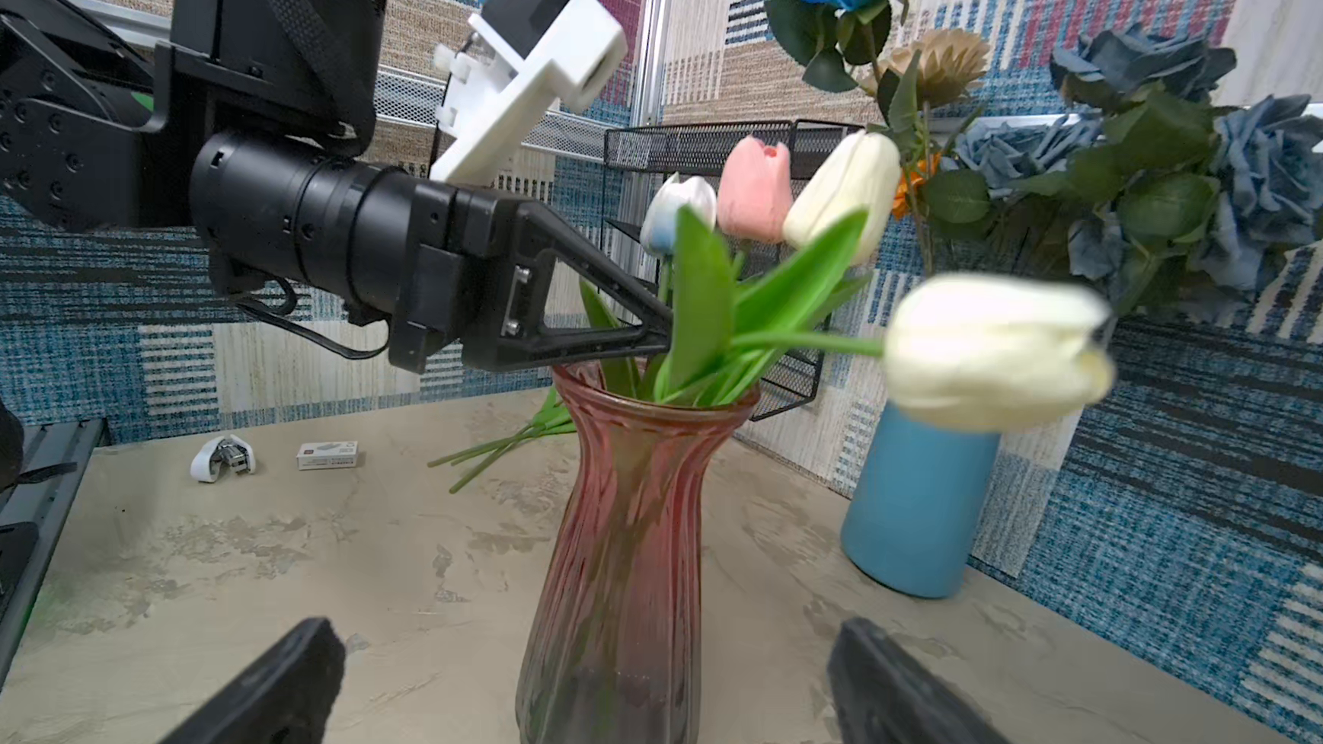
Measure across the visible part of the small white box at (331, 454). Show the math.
Real size ≈ 6.1 cm
Edge pixels: (297, 456), (357, 453)
Size in the image = sqrt((357 - 297)^2 + (456 - 453)^2) = 60 px
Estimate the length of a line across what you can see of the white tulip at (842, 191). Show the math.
Real size ≈ 3.1 cm
Edge pixels: (809, 181), (891, 208)
Size in the image = sqrt((891 - 809)^2 + (208 - 181)^2) = 86 px
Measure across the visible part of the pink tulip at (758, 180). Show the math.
Real size ≈ 4.3 cm
Edge pixels: (747, 238), (765, 144)
Size in the image = sqrt((765 - 747)^2 + (238 - 144)^2) = 96 px
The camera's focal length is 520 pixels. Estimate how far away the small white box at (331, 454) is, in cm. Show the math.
Depth = focal length * real size / size in the image = 520 * 6.1 / 60 = 52.9 cm
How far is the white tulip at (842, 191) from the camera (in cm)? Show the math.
Depth = focal length * real size / size in the image = 520 * 3.1 / 86 = 18.7 cm
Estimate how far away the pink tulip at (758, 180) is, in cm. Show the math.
Depth = focal length * real size / size in the image = 520 * 4.3 / 96 = 23.3 cm
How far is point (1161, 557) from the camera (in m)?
0.434
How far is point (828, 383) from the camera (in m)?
0.667
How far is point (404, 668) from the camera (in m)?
0.337
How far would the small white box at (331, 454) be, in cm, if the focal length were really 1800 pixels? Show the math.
Depth = focal length * real size / size in the image = 1800 * 6.1 / 60 = 183.0 cm
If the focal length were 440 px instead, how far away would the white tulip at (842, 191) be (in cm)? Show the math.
Depth = focal length * real size / size in the image = 440 * 3.1 / 86 = 15.9 cm
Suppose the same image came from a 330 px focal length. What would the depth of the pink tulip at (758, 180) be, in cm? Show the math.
Depth = focal length * real size / size in the image = 330 * 4.3 / 96 = 14.8 cm
